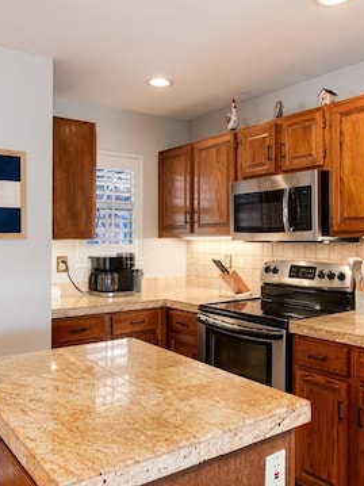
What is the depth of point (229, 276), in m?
3.641
